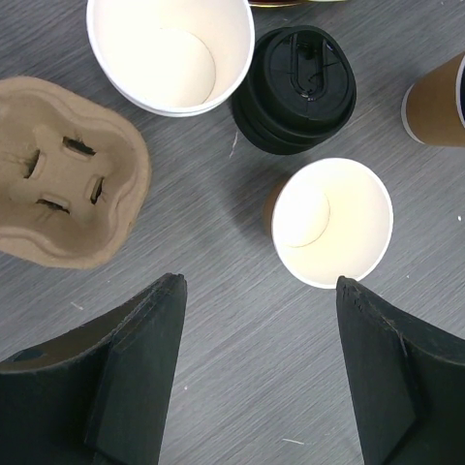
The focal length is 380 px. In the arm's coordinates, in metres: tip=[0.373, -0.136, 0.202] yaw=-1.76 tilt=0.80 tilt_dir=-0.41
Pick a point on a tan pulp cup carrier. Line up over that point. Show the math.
Tan pulp cup carrier: pixel (55, 169)
Going straight down, the gripper lands at: (214, 233)
Gap right in the picture ≈ -0.114 m
Gap up in the picture ≈ 0.052 m
Picture right, in the arm's axes = (cos(yaw), sin(yaw)) = (cos(-1.76), sin(-1.76)) = (-0.188, -0.982)
Picture up, in the arm's axes = (-sin(yaw), cos(yaw)) = (0.982, -0.188)
Move = gap right × picture right + gap up × picture up = -0.114 × (-0.188, -0.982) + 0.052 × (0.982, -0.188) = (0.072, 0.102) m
Target = tip + move = (0.373, -0.136) + (0.072, 0.102) = (0.445, -0.034) m
Length of the move = √(0.072² + 0.102²) = 0.125 m
Lined up already (within 0.02 m)? 0.125 ≥ 0.02, so no
